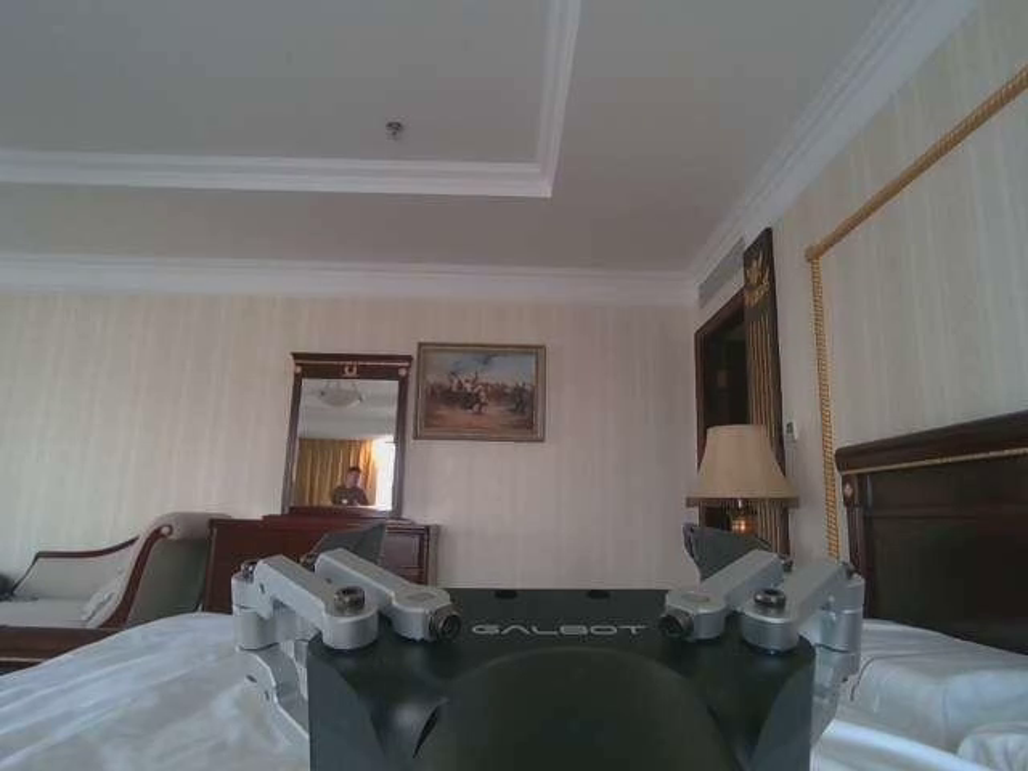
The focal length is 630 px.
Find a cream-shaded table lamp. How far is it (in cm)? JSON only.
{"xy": [741, 473], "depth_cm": 243.4}
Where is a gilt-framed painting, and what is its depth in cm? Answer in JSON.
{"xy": [479, 392], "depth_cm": 388.4}
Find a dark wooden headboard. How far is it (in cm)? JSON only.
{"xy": [937, 498], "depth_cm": 163.9}
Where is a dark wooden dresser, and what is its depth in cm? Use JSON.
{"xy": [236, 538], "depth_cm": 325.7}
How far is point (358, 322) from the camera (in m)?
3.971
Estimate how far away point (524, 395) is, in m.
3.885
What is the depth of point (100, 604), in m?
3.011
